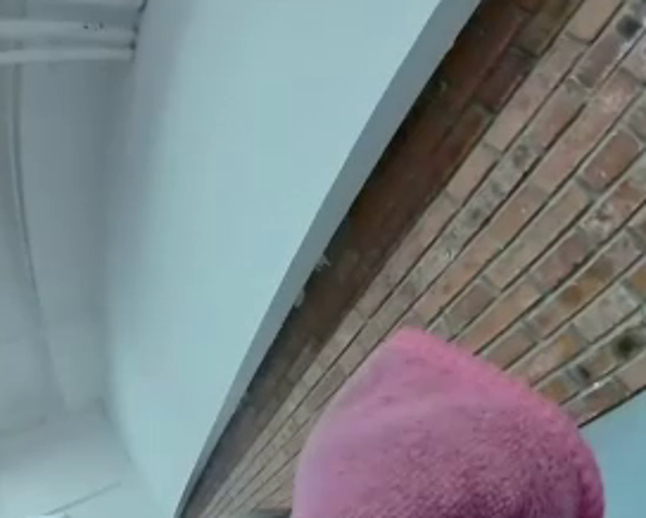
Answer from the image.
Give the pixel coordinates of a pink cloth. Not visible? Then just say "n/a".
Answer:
(435, 452)
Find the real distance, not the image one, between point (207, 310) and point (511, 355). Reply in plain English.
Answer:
Looks like 97.4 centimeters.
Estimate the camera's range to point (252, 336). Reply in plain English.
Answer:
Roughly 103.2 centimeters from the viewpoint.
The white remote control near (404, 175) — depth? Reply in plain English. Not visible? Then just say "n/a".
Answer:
n/a
